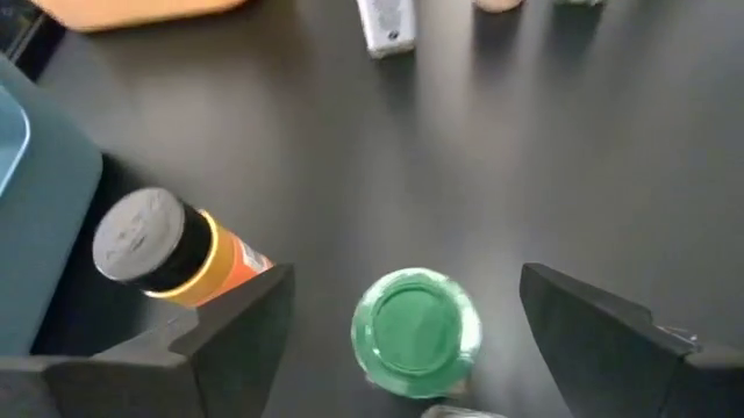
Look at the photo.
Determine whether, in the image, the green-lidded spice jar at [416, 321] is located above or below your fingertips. Below.
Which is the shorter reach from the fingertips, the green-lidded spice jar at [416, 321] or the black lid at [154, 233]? The green-lidded spice jar.
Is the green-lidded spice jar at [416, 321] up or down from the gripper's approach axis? Down.
